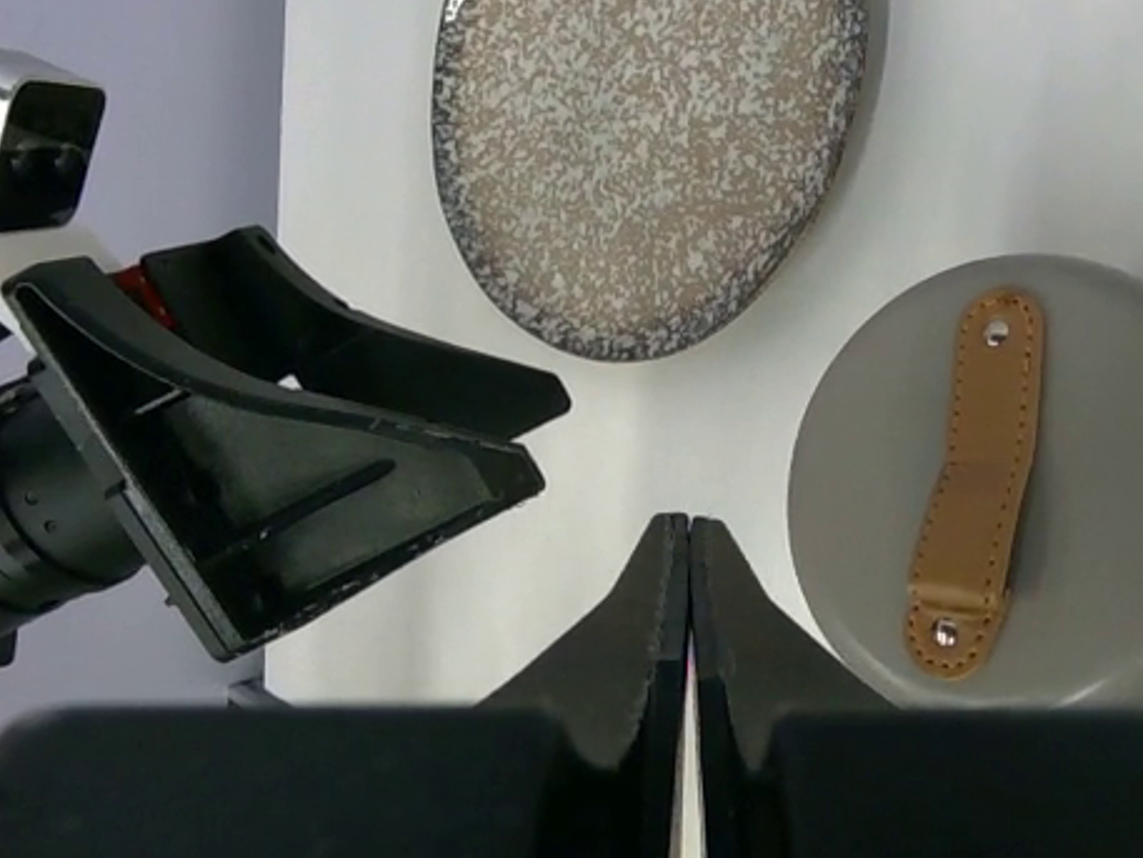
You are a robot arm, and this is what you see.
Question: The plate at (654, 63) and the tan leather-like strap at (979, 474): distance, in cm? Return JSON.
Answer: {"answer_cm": 32.5}

